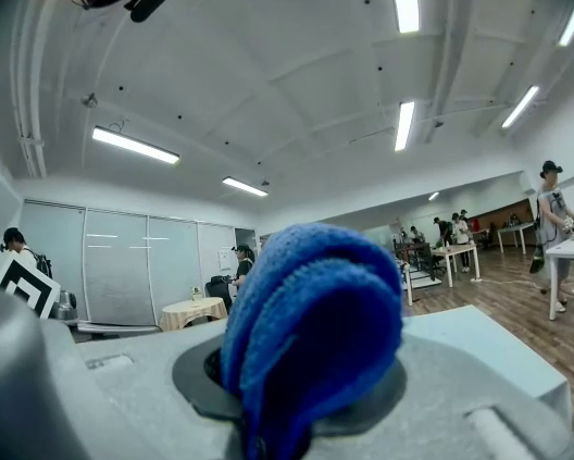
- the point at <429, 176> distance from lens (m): 3.13
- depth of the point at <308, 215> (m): 4.68
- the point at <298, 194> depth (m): 4.87
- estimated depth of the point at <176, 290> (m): 2.68
